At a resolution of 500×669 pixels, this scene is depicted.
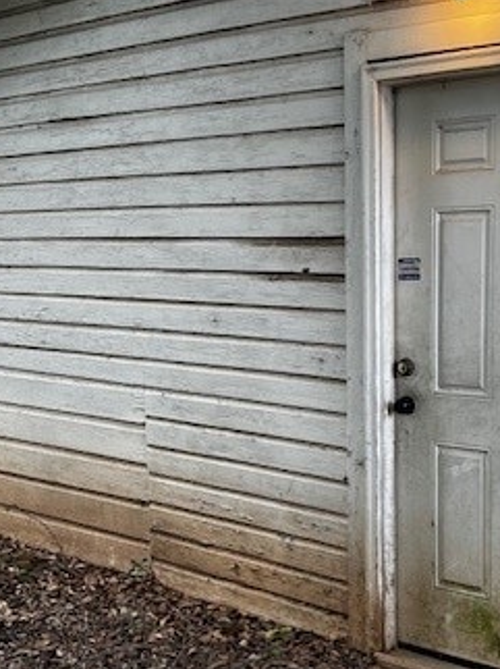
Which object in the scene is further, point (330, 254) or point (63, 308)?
point (63, 308)

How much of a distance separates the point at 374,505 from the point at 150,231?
169 centimetres

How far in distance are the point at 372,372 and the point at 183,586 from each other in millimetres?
1559

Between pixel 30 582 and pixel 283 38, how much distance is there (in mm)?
2838

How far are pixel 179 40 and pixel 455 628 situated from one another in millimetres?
2678

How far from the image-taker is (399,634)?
3.63 meters

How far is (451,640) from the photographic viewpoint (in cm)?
348

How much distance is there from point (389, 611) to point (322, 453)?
2.17 ft

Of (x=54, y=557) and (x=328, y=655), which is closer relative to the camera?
(x=328, y=655)

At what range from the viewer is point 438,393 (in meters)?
3.44

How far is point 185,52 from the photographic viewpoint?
4.19 m

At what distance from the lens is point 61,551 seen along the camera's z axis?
201 inches

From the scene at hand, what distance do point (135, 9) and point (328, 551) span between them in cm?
252

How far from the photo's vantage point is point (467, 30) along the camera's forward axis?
3.18 m

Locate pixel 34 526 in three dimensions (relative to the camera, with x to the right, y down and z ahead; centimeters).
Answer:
(-117, 105, 526)

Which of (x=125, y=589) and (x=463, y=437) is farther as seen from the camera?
(x=125, y=589)

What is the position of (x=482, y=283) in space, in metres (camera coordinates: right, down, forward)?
(0.81, -0.18, 3.30)

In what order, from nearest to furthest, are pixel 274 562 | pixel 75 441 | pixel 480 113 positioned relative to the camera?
1. pixel 480 113
2. pixel 274 562
3. pixel 75 441

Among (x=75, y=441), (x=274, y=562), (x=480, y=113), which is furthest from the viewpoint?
(x=75, y=441)

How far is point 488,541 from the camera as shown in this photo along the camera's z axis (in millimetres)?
3341

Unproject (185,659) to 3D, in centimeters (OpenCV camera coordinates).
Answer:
(-26, 130, 378)

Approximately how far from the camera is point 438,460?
3.46 m

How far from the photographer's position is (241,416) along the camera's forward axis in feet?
13.5
